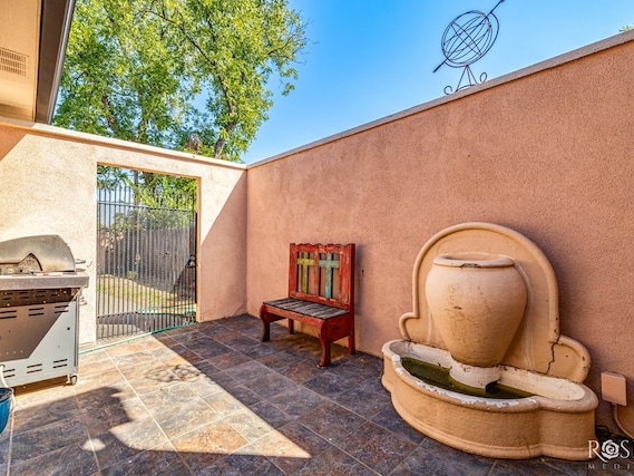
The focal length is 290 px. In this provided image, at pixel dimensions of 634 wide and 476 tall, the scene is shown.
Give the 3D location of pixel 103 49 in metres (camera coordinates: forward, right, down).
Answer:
(9.08, -6.87, -6.03)

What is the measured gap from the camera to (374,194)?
3.58 meters

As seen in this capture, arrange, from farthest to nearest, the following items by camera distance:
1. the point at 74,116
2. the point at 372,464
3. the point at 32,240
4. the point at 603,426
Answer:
the point at 74,116, the point at 32,240, the point at 603,426, the point at 372,464

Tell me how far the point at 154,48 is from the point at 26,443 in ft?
36.3

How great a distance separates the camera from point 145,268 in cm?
436

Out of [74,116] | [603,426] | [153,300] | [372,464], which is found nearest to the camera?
[372,464]

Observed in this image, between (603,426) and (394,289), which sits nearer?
(603,426)

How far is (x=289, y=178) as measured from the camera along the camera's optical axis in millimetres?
4665

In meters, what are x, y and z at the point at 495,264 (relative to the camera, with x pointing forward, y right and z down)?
(2.27, 1.34, 0.20)

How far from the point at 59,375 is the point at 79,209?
197 centimetres

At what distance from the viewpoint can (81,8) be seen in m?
8.60

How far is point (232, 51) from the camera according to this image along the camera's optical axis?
9.76 metres

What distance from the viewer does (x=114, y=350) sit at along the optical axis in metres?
3.59

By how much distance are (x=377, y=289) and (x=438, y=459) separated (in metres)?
1.81

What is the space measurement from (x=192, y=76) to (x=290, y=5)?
4524mm

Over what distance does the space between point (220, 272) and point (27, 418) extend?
3.06 m

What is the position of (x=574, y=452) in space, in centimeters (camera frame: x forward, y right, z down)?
(191, 161, 135)

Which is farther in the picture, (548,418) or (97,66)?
(97,66)

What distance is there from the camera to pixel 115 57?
30.6ft

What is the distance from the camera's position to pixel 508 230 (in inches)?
97.8

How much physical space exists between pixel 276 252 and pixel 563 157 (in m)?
3.71

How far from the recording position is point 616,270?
2.14 metres

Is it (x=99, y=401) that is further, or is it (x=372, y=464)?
(x=99, y=401)
